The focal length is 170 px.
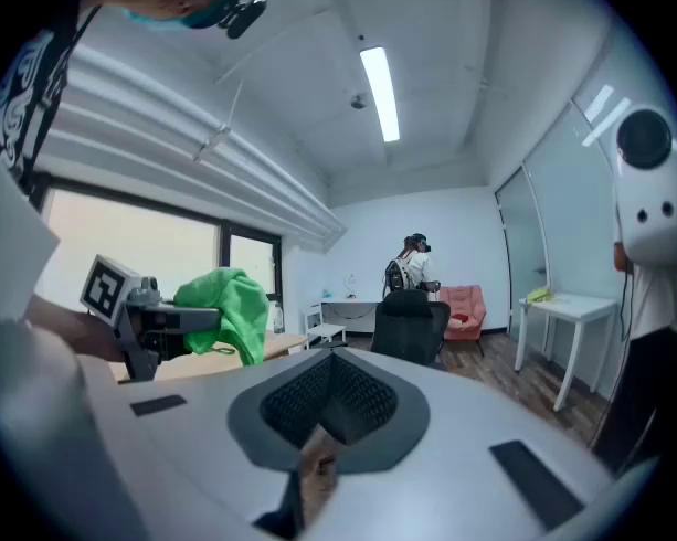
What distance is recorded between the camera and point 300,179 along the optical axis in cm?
244.9

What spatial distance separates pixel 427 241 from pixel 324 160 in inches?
95.94

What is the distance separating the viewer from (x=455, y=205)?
2.487 m

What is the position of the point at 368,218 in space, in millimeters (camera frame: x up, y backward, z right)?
(984, -3033, 562)

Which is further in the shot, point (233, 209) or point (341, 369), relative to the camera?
point (233, 209)

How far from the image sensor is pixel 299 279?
2.478 m

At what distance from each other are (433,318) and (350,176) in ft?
10.648

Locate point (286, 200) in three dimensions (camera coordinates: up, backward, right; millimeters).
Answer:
(826, -1825, -609)

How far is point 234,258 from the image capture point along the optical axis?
1.742 metres

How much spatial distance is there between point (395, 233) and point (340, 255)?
3.586 ft

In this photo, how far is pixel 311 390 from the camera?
0.081 metres

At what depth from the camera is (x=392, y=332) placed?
108.8 centimetres

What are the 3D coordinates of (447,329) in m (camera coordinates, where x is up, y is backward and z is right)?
(-0.786, -1.940, 1.449)

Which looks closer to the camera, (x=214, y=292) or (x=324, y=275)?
(x=214, y=292)

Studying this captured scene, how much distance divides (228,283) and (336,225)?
282.8 cm

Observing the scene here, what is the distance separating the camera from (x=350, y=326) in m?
2.864

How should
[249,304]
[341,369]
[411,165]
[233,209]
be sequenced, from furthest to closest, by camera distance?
[411,165]
[233,209]
[249,304]
[341,369]

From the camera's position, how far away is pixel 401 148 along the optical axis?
2.727m

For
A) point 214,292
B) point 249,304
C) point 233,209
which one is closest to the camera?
point 214,292

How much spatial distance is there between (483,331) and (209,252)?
4006mm

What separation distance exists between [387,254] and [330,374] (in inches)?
114.95

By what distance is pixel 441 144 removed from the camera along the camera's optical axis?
249.7 cm

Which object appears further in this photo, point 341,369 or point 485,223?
point 485,223
